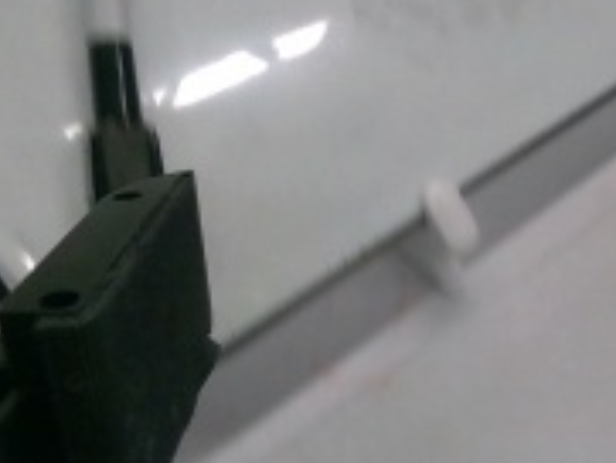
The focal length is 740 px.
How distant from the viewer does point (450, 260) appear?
0.232 meters

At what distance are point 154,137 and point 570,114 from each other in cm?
14.3

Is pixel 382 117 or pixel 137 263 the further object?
pixel 382 117

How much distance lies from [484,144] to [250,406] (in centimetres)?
10.8

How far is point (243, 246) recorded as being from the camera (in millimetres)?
194

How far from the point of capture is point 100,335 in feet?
0.255

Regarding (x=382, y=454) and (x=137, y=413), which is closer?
(x=137, y=413)

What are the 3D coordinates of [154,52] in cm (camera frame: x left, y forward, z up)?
(3.6, 19.2, 4.3)

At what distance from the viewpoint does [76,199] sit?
0.179m

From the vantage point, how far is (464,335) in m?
0.225

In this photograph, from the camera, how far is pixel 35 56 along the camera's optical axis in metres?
0.180

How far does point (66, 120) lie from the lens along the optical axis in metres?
0.181

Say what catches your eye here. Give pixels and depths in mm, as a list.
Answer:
- white clip (447, 219): 215 mm
- board (410, 1): 226 mm
- marker (114, 124): 178 mm

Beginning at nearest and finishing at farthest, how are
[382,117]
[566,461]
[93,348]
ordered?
1. [93,348]
2. [566,461]
3. [382,117]

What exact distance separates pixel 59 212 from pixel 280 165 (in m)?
0.056

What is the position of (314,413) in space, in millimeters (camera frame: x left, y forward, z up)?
(-2, 208, -52)

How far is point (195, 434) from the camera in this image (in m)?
0.205

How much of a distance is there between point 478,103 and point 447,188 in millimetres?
34
